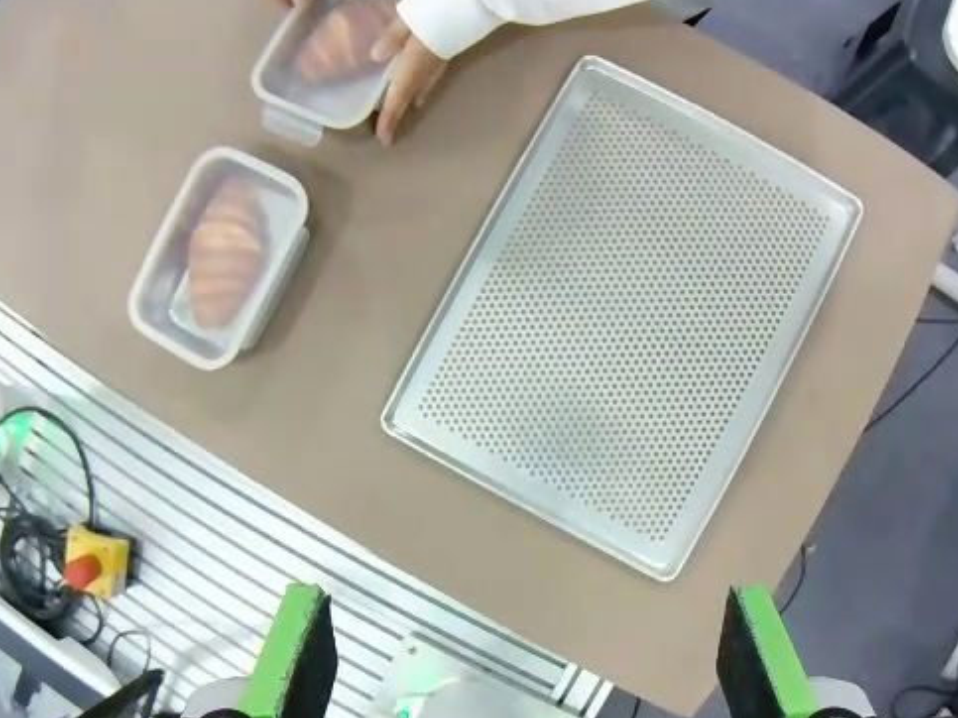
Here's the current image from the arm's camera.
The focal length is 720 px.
Q1. I'm wondering whether the perforated metal tray near (605, 354) is less wide than 50 centimeters.
A1. yes

Q2. In the actual world, the perforated metal tray near (605, 354) is how far from the bread near (336, 50) in centimetres?
A2. 40.3 centimeters

